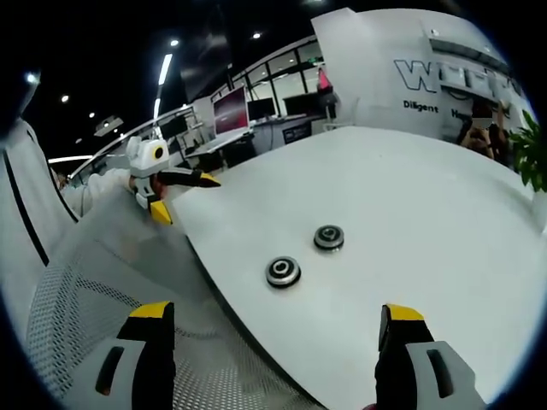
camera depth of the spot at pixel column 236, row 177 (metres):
0.589
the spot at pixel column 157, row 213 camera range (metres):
0.227
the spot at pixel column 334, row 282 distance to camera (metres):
0.199
